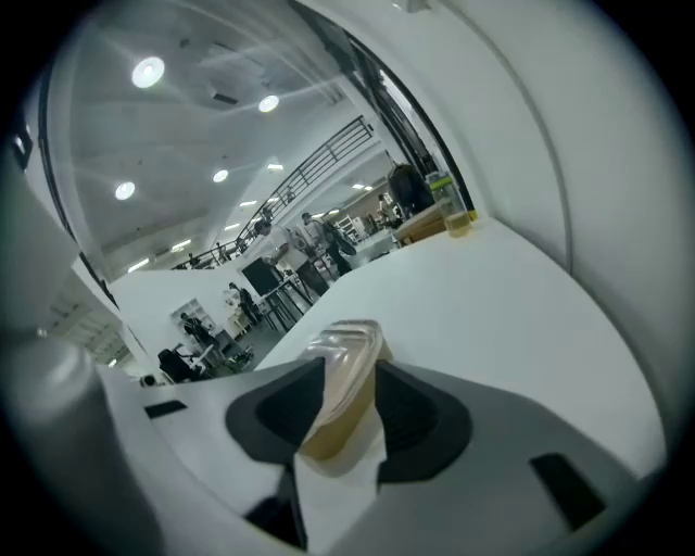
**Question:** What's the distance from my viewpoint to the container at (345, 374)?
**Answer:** The distance from the camera to the container at (345, 374) is 0.16 m.

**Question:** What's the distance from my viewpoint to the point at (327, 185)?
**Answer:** The distance from the camera to the point at (327, 185) is 5.04 m.

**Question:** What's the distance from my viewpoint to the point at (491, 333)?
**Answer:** The distance from the camera to the point at (491, 333) is 0.15 m.

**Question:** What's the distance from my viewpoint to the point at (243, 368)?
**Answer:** The distance from the camera to the point at (243, 368) is 2.32 m.

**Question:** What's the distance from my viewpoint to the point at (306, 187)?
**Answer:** The distance from the camera to the point at (306, 187) is 5.21 m.

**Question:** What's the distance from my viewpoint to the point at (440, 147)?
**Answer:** The distance from the camera to the point at (440, 147) is 0.99 m.

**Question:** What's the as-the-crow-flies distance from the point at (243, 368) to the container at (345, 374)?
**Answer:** The segment joining the point at (243, 368) and the container at (345, 374) has a length of 3.18 m.

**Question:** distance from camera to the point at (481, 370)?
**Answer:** The camera is separated from the point at (481, 370) by 0.12 m.

